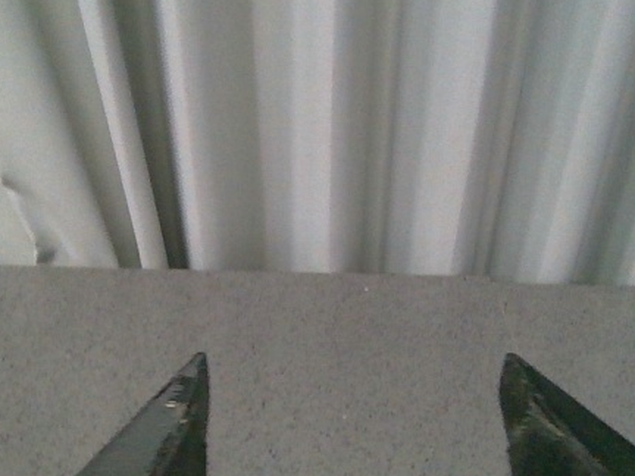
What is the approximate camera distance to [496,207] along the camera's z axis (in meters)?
0.656

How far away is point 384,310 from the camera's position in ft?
1.920

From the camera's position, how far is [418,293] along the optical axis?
614mm

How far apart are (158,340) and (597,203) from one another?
0.469m

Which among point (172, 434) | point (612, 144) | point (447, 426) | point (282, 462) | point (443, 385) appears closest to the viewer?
point (172, 434)

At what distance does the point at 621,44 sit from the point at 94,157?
1.680 feet

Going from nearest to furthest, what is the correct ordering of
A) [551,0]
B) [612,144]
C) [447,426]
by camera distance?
[447,426], [551,0], [612,144]

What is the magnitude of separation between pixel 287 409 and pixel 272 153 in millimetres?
269

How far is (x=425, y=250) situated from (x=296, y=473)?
31.1 centimetres

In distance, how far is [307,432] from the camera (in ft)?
1.483

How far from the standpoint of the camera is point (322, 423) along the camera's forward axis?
18.14 inches

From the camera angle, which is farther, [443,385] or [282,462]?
[443,385]

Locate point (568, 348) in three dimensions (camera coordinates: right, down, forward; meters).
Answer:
(0.227, 0.101, 0.537)

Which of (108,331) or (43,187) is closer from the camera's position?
(108,331)

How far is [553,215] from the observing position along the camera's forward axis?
2.002 feet

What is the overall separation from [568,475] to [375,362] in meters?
0.449

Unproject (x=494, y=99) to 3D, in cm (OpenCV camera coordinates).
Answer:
(17.0, -13.4, 56.9)

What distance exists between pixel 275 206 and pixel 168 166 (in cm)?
12.3

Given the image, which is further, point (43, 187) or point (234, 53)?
point (43, 187)

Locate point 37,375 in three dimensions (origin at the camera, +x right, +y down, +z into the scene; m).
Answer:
(-0.246, 0.121, 0.504)

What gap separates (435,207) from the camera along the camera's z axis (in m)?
0.621

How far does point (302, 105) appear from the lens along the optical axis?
1.877 ft

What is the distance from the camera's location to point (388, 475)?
42.1cm
